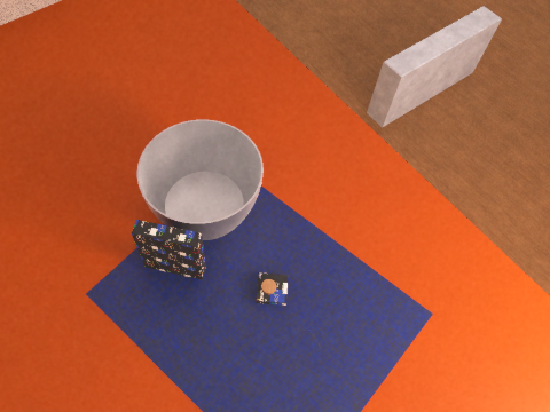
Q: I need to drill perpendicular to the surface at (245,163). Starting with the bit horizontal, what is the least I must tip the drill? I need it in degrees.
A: 14
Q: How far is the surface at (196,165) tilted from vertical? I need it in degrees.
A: 22
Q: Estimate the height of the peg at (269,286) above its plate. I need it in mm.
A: 7
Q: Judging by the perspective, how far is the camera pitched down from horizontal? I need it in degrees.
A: 59
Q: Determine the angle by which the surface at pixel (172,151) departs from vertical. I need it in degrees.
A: 13
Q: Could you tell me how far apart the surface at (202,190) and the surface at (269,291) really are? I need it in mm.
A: 286
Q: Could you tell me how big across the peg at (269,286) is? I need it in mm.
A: 30
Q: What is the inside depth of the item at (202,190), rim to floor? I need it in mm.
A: 138
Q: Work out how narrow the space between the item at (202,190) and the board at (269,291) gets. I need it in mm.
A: 102
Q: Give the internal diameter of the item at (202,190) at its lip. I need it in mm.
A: 243
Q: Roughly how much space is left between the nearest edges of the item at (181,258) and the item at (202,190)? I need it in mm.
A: 20
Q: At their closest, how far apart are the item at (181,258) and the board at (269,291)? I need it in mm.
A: 109
